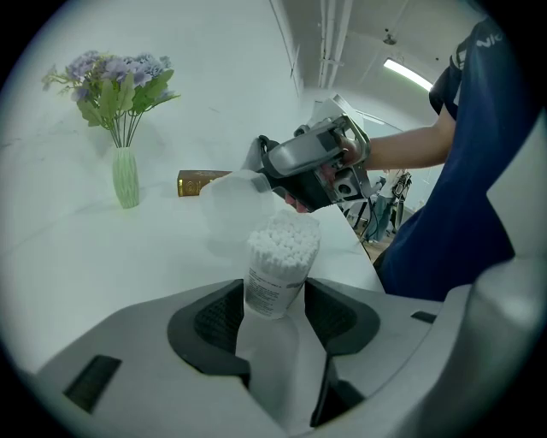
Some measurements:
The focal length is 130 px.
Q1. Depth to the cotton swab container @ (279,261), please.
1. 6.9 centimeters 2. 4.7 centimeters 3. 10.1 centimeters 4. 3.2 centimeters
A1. 1.

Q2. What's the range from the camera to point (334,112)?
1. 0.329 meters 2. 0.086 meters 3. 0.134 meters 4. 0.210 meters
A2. 3.

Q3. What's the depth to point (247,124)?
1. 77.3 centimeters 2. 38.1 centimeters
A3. 1.

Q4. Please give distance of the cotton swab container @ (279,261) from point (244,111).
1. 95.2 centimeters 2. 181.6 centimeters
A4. 1.

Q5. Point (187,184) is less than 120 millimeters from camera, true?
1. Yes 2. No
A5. 2.

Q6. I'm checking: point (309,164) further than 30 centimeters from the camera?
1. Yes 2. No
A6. 2.

